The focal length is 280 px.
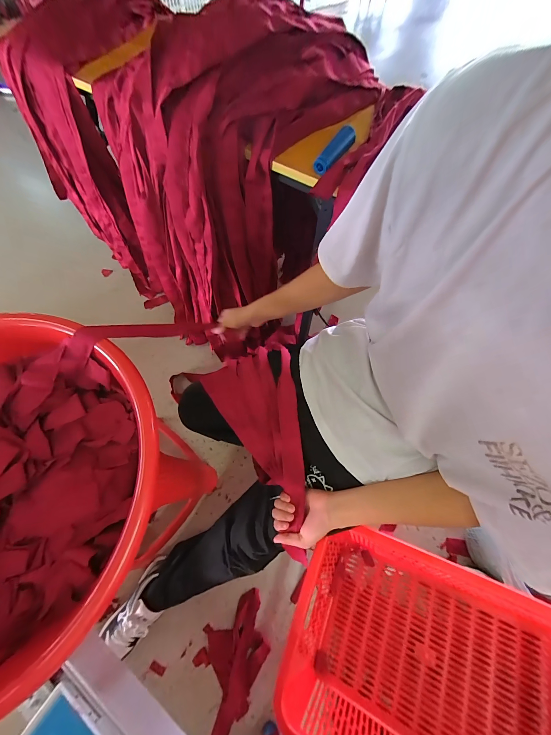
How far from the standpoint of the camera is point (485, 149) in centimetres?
18.8

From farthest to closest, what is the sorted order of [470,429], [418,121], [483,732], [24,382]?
[483,732]
[24,382]
[470,429]
[418,121]

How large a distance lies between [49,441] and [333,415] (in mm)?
499

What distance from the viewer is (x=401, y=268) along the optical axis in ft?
0.933

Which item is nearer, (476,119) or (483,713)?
(476,119)

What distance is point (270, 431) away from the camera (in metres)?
0.567

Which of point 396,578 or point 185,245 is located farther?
point 396,578

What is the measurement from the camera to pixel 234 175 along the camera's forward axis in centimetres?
60.8

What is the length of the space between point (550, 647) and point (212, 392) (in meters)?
1.020

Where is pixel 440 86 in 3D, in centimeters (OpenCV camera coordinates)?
(12.0, -20.6, 20.3)

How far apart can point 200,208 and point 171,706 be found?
4.217ft

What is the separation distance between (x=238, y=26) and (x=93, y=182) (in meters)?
0.607

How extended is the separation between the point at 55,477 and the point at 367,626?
0.909 m

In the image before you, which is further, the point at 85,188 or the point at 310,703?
the point at 85,188

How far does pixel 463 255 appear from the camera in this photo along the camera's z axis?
0.733ft

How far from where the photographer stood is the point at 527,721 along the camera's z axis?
0.634 metres

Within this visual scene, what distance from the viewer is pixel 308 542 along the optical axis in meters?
0.494

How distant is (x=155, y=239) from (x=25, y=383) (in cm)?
45.1

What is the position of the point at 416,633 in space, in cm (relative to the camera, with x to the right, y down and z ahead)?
(38.9, 73.4, 76.4)

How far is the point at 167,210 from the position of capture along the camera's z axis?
2.110 ft

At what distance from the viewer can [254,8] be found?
1.758ft

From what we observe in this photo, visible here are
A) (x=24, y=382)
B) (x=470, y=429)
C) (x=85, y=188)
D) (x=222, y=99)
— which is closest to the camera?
(x=470, y=429)

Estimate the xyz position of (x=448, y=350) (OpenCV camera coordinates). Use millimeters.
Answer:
(174, -17, 279)
